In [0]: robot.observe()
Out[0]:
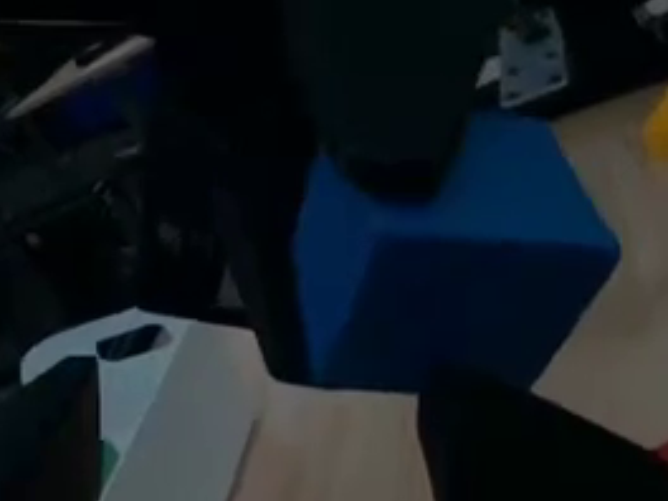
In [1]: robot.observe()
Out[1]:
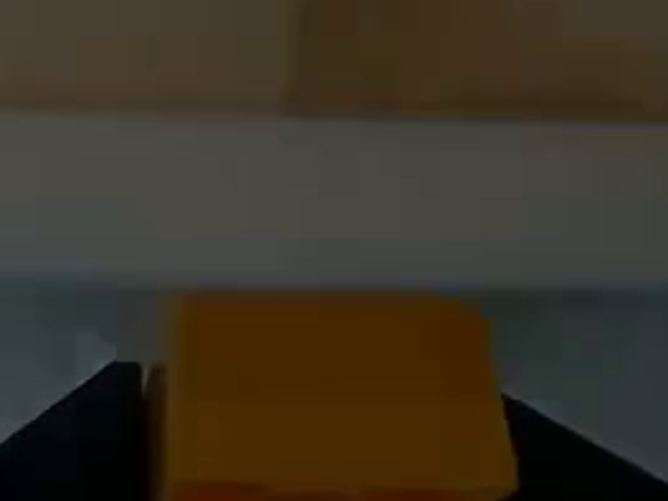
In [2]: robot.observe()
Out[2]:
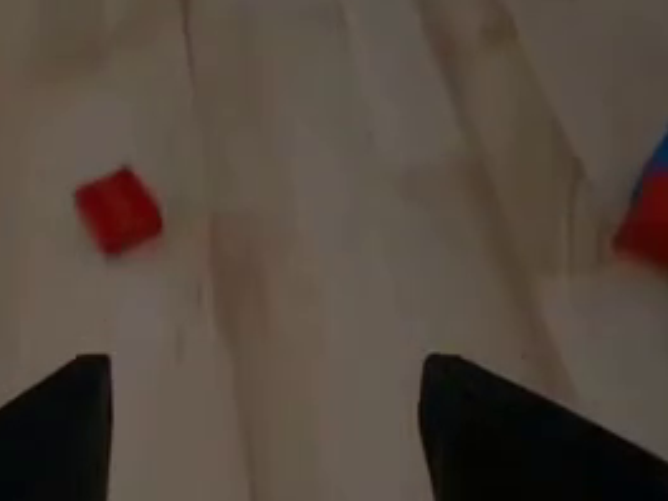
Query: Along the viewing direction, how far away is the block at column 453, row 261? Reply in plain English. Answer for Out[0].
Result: 10 centimetres, roughly.
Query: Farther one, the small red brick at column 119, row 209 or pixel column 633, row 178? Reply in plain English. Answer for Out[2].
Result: I think pixel column 633, row 178.
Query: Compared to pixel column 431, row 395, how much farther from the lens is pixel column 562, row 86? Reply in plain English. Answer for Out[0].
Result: Looks like 52 centimetres.
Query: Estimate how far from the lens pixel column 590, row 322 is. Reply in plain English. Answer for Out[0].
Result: Looks like 43 centimetres.
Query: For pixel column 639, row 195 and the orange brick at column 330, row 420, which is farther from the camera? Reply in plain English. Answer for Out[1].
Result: Pixel column 639, row 195.
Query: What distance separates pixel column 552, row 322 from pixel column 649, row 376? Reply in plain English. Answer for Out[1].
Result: Somewhere around 2 centimetres.
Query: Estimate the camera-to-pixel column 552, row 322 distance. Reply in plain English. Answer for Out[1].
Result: That's 13 centimetres.
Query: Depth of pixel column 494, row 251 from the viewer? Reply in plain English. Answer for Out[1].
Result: Approximately 12 centimetres.
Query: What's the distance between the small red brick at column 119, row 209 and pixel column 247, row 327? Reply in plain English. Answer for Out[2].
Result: Approximately 8 centimetres.
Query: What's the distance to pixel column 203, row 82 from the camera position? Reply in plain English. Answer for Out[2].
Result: I'd estimate 45 centimetres.
